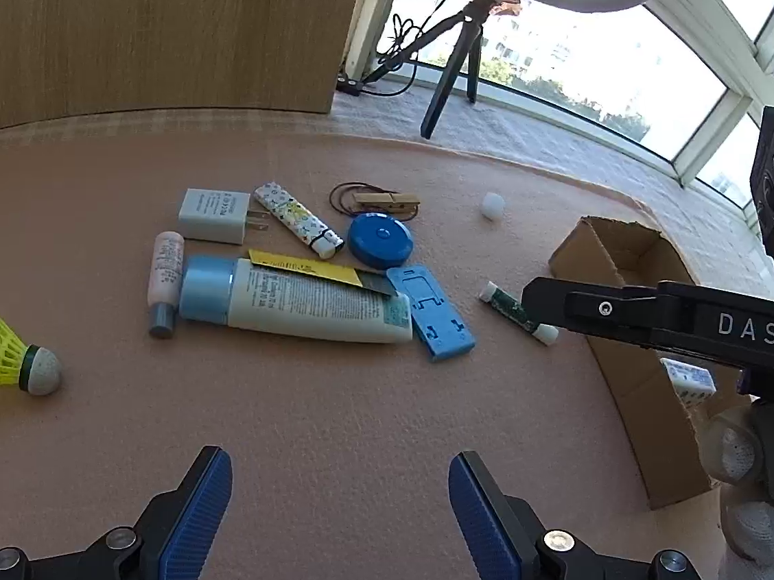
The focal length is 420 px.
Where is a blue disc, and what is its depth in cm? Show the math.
Position in the image: (381, 241)
Edges: (350, 226), (409, 255)
Apparent span = sqrt((409 - 350)^2 + (255 - 226)^2) = 66 px
Real span ≈ 4.9 cm
Depth = focal length * real span / apparent span = 420 * 4.9 / 66 = 31.2 cm
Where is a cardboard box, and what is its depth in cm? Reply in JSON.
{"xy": [603, 251], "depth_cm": 29.7}
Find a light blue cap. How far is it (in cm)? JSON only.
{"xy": [206, 285], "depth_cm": 23.0}
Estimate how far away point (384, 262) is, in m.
0.300
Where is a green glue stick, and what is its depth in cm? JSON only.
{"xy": [496, 297], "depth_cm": 30.7}
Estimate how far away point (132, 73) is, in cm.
31.8
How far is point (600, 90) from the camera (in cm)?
59.4
